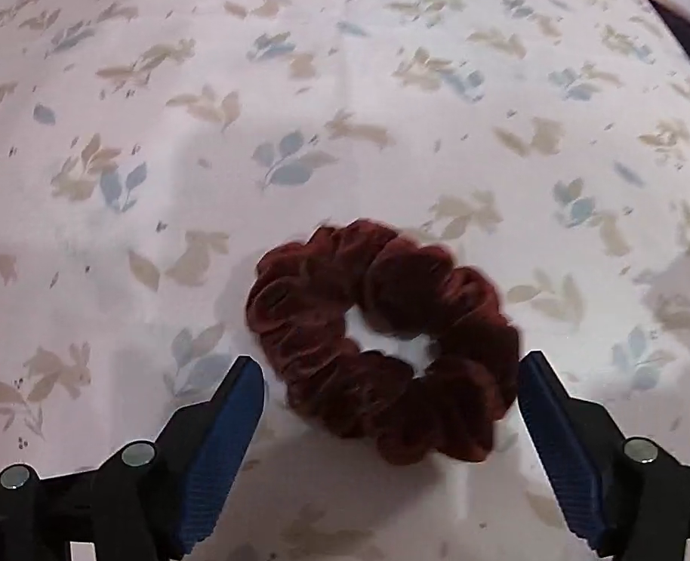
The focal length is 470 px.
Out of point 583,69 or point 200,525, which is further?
point 583,69

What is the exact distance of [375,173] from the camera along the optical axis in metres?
0.180

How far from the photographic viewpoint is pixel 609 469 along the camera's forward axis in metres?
0.069

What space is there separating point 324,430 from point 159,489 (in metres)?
0.072

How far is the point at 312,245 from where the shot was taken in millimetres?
141

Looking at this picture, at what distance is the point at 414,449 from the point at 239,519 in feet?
0.189

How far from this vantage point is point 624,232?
18.0 centimetres

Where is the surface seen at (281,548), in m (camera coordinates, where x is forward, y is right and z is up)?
(0.123, -0.021, -0.081)

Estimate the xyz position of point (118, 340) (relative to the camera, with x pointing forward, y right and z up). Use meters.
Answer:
(0.145, -0.078, -0.022)

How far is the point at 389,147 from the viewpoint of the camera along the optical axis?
0.609 feet

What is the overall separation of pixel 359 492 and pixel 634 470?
0.284 feet

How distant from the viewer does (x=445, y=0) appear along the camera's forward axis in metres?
0.239

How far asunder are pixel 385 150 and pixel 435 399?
0.347 ft

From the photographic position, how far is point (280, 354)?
0.429ft

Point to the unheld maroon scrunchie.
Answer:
[386, 343]

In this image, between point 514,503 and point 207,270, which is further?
point 207,270

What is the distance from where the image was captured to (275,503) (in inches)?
5.09

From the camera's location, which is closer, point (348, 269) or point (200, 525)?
point (200, 525)
